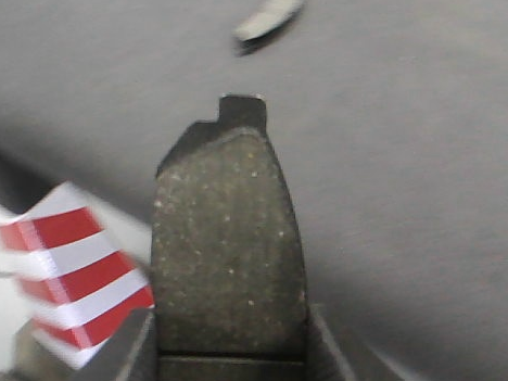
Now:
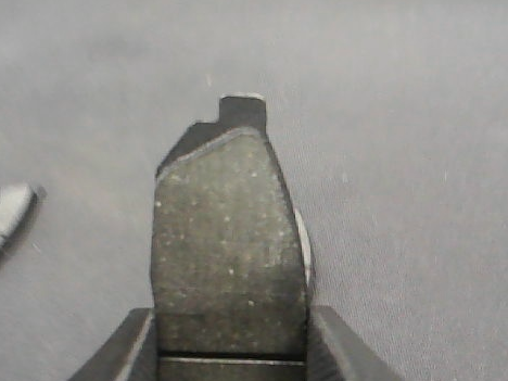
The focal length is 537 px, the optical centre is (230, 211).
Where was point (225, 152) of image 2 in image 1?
moved
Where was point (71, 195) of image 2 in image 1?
[430, 25]
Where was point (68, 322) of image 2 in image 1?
[443, 105]
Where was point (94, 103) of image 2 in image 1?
out of view
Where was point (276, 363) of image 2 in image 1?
moved
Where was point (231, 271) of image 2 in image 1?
moved
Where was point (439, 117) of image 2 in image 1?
out of view
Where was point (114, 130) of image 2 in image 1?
out of view
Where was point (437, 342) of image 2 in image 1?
out of view
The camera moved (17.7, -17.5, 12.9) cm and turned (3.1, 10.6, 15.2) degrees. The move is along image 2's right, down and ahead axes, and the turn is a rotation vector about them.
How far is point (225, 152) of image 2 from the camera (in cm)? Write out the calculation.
Same point in image 1: it moved, so can't triangulate
Estimated depth ≈ 11.4 cm
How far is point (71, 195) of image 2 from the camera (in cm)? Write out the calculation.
Same point in image 1: (430, 25)
Lens distortion: small
Corrected for the turn = (430, 25) rotated by (-3.1, -10.6, -15.2) degrees = (274, 33)
Parallax in x = 274 - 71 = 203 px
Pixels from centre = 274 - 230 = 44 px
Depth = (focal length × move right - pixels from centre × move ahead) / parallax = (537 × 17.7 - 44 × 12.9) / 203 = (9504.9 - 567.6) / 203 = 8937.3 / 203 = 44.0 cm
